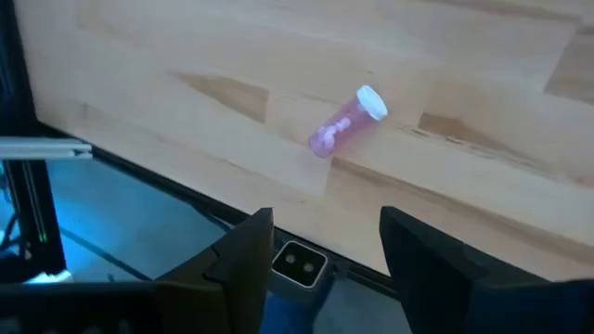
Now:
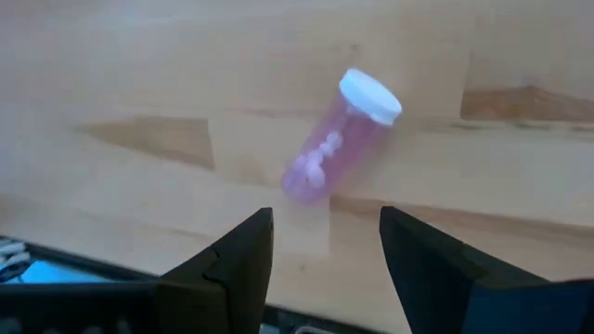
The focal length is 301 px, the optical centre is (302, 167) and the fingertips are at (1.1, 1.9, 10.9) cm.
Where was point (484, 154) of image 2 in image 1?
[426, 151]
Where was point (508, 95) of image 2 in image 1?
[444, 120]
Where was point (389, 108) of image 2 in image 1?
[380, 112]
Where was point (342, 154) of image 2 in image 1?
[348, 132]
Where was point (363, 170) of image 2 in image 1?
[358, 145]
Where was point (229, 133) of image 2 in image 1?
[281, 102]
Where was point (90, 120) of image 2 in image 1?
[184, 69]
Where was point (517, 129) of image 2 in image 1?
[445, 141]
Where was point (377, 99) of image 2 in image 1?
[375, 105]
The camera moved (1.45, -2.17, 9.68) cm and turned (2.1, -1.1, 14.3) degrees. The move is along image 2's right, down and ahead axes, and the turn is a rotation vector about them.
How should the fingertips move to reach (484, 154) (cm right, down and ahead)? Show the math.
In image 1: (426, 151)
Lens distortion: small
With the camera's turn undone = (426, 151) rotated by (-2.1, 1.1, -14.3) degrees = (426, 131)
Shift in x = 426 − 484 = -58 px
Pixels from centre = 426 − 302 = 124 px
Depth = (focal length × move right − pixels from centre × move ahead) / shift = (301 × 1.45 − 124 × 9.68) / (-58) = (436.45 − 1200.32) / (-58) = -763.87 / (-58) = 13.2 cm
Right of the camera = (x − centre x) × depth / focal length = (484 − 302) × 13.2 / 301 = 8.0 cm
Down from the camera = (y − centre y) × depth / focal length = (154 − 167) × 13.2 / 301 = -0.6 cm
Offset = (right, down, depth) − fingertips = (8.0, -0.6, 13.2) − (1.1, 1.9, 10.9) = (6.9, -2.5, 2.3) cm
Between the fingers? no
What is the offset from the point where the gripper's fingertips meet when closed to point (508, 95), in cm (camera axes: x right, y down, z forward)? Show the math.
In image 1: (444, 120)
Lens distortion: small
With the camera's turn undone = (444, 120) rotated by (-2.1, 1.1, -14.3) degrees = (435, 96)
Shift in x = 435 − 508 = -73 px
Pixels from centre = 435 − 302 = 133 px
Depth = (focal length × move right − pixels from centre × move ahead) / shift = (301 × 1.45 − 133 × 9.68) / (-73) = (436.45 − 1287.44) / (-73) = -850.99 / (-73) = 11.7 cm
Right of the camera = (x − centre x) × depth / focal length = (508 − 302) × 11.7 / 301 = 8.0 cm
Down from the camera = (y − centre y) × depth / focal length = (95 − 167) × 11.7 / 301 = -2.8 cm
Offset = (right, down, depth) − fingertips = (8.0, -2.8, 11.7) − (1.1, 1.9, 10.9) = (6.9, -4.7, 0.8) cm
Between the fingers? no
